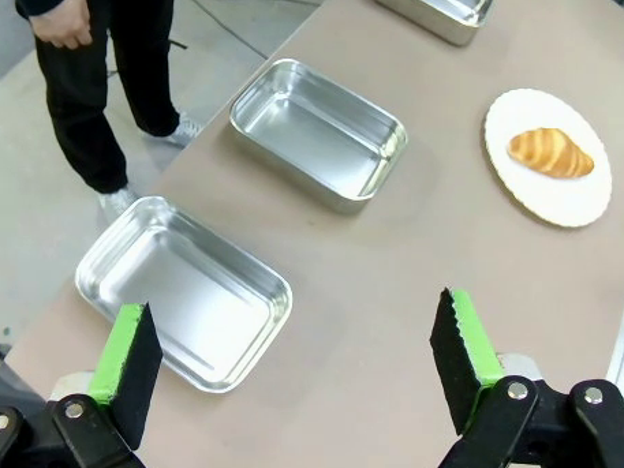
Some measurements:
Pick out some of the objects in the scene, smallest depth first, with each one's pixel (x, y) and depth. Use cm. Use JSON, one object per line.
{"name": "silver metal tray", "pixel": [216, 307], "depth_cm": 48.6}
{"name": "white plate", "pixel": [568, 203], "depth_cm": 57.8}
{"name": "croissant", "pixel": [550, 152], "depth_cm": 58.1}
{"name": "silver metal tray", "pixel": [339, 146], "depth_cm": 59.6}

